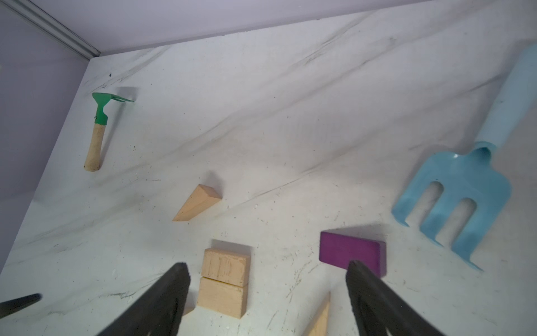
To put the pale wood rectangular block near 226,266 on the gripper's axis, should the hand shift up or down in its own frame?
Down.
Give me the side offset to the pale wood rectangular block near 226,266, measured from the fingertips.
Left by 4.8 centimeters.
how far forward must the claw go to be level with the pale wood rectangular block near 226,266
9.0 centimeters.
